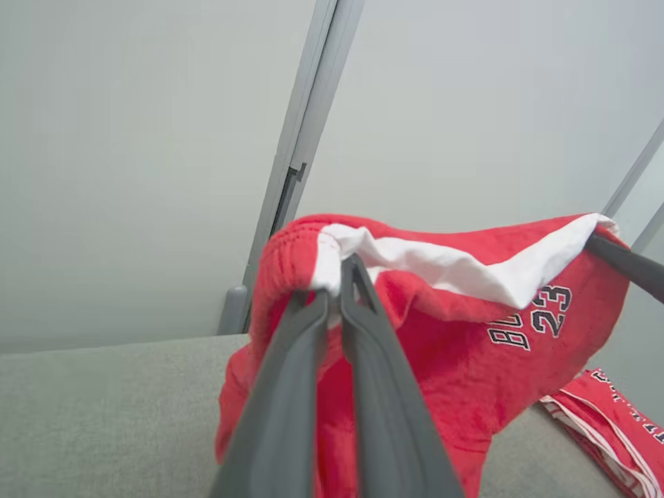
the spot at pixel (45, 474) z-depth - 22 centimeters
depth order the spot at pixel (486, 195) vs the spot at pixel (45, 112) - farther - The spot at pixel (486, 195)
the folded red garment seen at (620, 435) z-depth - 41 centimeters
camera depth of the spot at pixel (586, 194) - 97 centimeters
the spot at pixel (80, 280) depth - 53 centimeters
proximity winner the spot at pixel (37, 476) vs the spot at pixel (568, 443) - The spot at pixel (37, 476)
